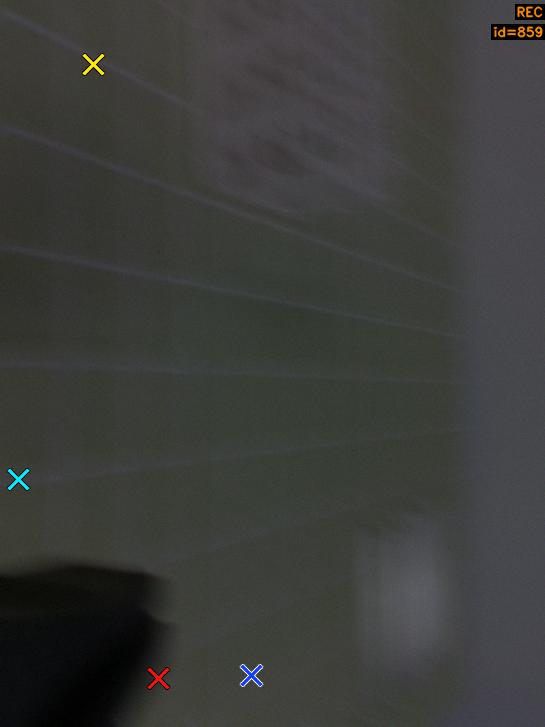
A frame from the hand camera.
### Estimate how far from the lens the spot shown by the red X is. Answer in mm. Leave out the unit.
357

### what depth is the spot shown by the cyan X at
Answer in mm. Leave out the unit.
287

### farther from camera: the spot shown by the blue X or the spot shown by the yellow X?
spot shown by the blue X

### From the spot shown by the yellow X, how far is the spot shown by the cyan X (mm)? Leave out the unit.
192

